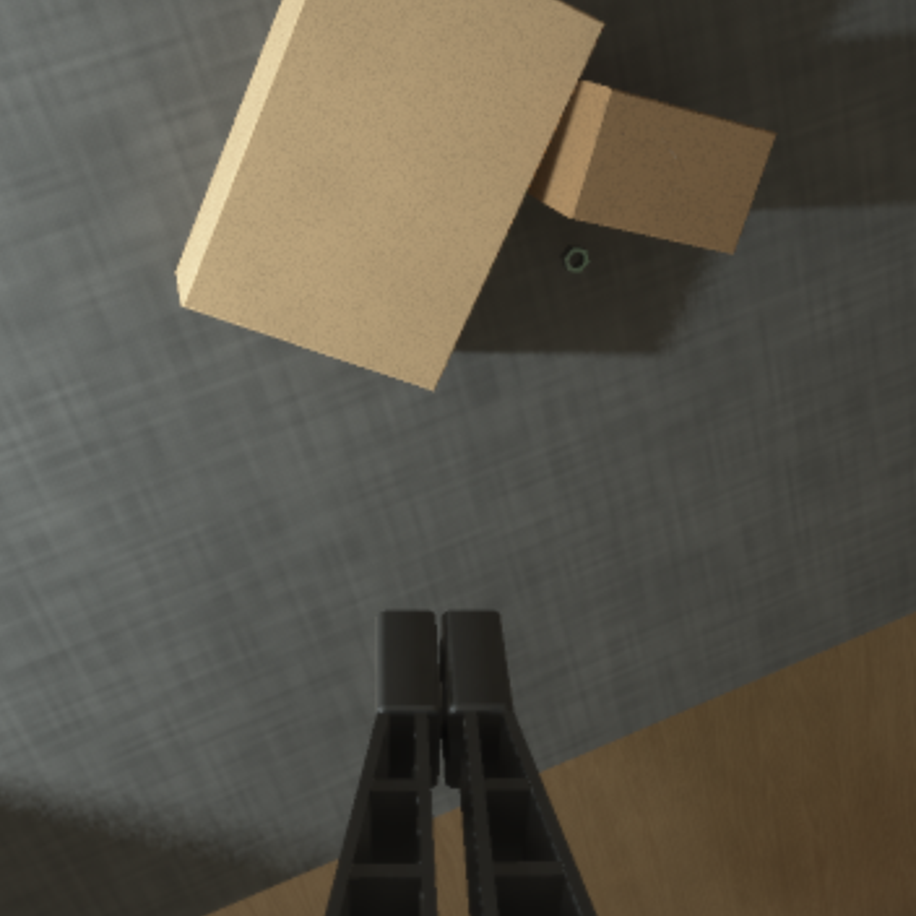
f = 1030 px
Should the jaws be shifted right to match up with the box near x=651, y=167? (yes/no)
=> yes
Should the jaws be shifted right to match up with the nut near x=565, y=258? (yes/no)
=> yes
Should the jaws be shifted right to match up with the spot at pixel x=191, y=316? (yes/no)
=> no
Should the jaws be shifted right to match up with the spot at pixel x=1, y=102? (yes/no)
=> no
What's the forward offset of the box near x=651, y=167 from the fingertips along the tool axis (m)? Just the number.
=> 0.21
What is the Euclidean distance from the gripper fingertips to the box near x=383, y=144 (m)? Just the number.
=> 0.21
